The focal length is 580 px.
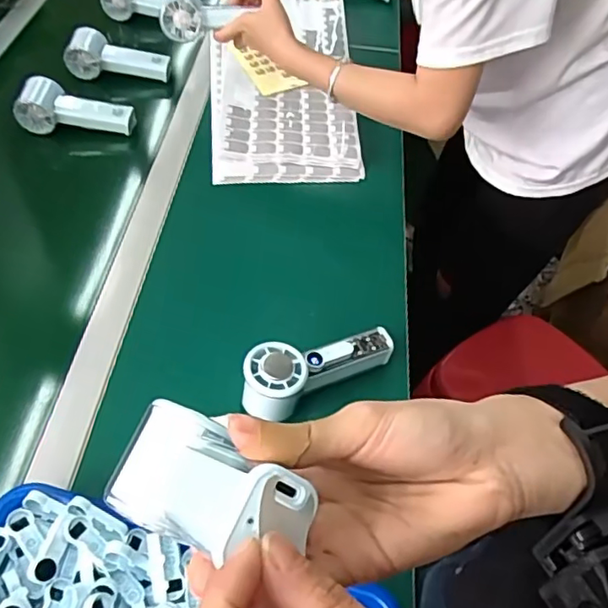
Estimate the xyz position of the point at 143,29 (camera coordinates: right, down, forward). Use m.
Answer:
(-0.291, -0.496, 1.048)

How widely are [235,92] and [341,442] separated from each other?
759 mm

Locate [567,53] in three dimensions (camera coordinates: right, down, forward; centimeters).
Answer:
(32.8, -31.2, 72.2)

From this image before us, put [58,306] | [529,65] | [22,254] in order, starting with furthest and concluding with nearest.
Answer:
1. [58,306]
2. [22,254]
3. [529,65]

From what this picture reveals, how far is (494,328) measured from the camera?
101.7 cm

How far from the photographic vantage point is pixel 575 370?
37.97 inches

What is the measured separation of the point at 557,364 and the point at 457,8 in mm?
615

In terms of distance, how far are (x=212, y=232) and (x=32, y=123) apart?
29.8cm

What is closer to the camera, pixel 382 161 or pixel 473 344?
pixel 382 161

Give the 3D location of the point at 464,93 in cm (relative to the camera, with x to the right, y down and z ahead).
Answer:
(17.9, -23.4, 64.3)

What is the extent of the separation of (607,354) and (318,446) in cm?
122.9

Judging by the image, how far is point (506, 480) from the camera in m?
0.227

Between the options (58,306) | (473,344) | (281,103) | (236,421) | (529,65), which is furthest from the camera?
(58,306)

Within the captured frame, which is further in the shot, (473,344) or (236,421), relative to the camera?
(473,344)

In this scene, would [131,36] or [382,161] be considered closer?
[382,161]

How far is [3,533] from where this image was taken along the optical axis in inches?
17.58

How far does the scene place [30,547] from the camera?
0.444m

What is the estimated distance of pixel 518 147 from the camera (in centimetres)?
85.0

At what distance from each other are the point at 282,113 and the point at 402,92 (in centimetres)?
21.5

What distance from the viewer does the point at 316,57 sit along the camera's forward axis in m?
0.713

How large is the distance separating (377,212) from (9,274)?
1048mm

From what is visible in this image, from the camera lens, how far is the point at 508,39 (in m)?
0.628

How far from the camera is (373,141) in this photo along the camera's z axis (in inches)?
31.93
